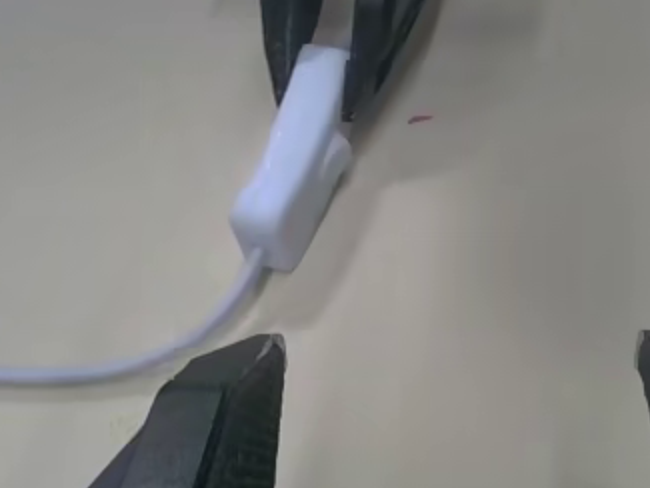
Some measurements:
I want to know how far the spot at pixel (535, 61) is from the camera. 227 millimetres
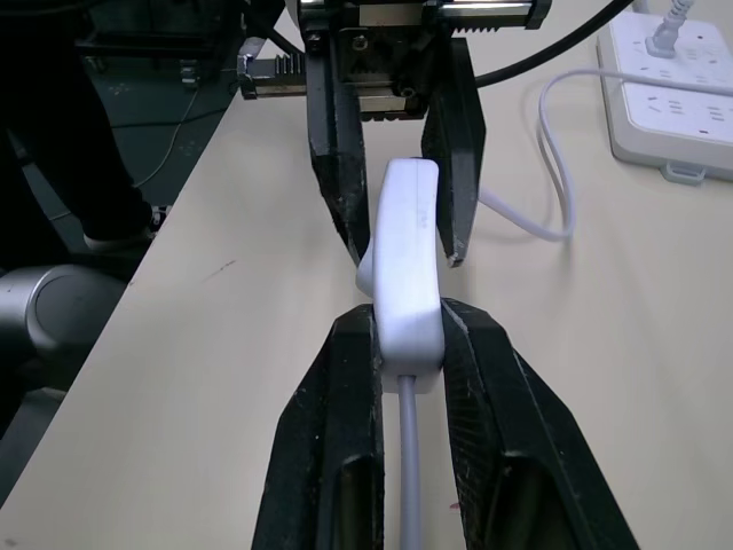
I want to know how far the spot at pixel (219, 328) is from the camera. 213 millimetres
